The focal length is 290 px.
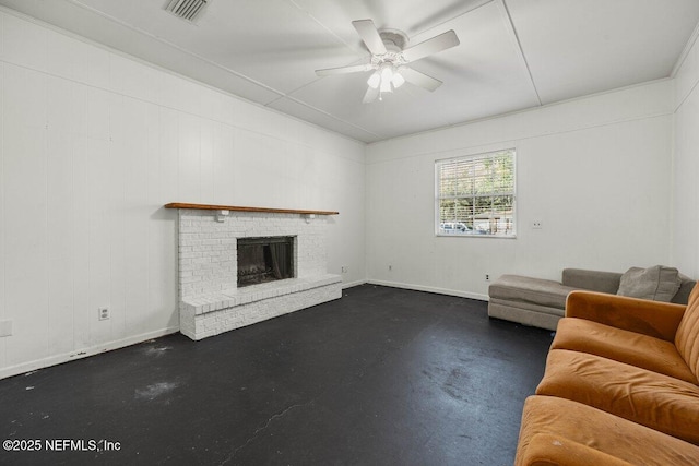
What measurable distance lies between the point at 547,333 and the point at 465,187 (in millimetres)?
2424

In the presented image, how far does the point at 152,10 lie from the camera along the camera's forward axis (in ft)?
7.30

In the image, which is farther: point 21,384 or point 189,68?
point 189,68

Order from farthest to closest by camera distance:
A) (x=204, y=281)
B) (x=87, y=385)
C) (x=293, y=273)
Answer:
(x=293, y=273) → (x=204, y=281) → (x=87, y=385)

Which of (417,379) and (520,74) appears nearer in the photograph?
(417,379)

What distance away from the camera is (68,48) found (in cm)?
247

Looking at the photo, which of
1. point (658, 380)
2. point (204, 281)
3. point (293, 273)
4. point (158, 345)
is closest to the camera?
point (658, 380)

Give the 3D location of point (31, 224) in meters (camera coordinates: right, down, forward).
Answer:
(-2.58, -0.07, 2.32)

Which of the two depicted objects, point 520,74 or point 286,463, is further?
point 520,74

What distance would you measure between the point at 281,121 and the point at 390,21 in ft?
7.81

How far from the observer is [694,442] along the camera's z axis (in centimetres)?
107

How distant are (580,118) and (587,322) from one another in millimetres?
2914

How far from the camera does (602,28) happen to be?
7.83 feet

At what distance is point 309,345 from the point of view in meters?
2.83

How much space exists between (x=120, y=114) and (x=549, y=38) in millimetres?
4022

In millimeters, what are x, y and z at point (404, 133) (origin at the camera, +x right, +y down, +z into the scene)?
(999, -1801, 5180)

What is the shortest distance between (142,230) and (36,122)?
115 centimetres

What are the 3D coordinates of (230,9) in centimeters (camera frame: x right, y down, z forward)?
(-91, -173, 221)

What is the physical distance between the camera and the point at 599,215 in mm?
3570

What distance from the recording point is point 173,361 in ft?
8.13

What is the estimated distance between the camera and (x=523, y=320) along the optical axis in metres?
3.31

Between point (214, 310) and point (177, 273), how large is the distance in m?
0.62

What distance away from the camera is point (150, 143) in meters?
2.97
